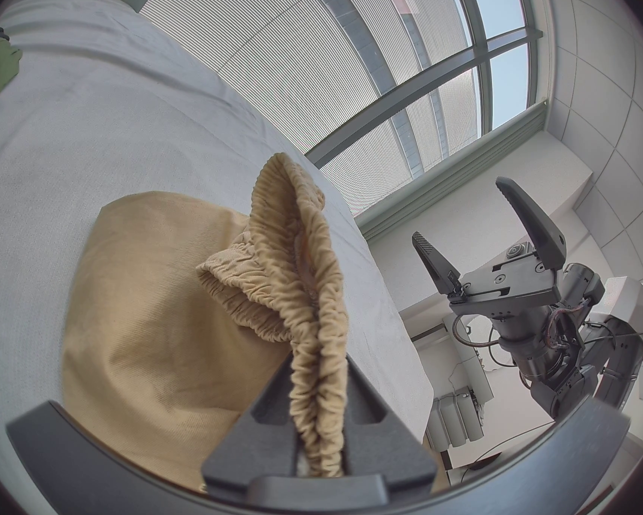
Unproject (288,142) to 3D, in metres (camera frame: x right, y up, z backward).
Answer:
(-0.173, 0.604, -0.922)

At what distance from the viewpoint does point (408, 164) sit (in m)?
1.47

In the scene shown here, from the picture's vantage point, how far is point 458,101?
3.537 ft

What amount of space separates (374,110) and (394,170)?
1.831 feet

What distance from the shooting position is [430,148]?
140.3 cm

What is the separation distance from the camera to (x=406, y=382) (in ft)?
1.69

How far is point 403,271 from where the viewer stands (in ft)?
5.91

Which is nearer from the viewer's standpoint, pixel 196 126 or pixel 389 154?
pixel 196 126

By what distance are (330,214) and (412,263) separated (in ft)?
4.32

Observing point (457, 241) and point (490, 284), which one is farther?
point (457, 241)

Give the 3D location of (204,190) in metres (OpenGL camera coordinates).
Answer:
(-0.169, 0.097, -0.245)

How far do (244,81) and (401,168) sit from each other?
1.32m

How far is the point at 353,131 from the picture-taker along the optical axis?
3.651ft

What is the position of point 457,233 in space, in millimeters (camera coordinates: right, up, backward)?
(1282, 216, -1614)

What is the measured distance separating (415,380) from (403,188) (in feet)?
5.00

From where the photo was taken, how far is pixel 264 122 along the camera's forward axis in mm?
740

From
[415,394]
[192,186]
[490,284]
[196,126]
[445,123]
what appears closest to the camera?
[490,284]

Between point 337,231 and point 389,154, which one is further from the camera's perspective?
point 389,154

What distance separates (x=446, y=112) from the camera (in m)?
1.14

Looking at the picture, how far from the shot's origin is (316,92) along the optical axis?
911mm

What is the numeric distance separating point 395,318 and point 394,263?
1.13m

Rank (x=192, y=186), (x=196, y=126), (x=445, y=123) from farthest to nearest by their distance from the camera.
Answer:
(x=445, y=123), (x=196, y=126), (x=192, y=186)

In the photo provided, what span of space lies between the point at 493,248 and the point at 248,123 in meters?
2.02
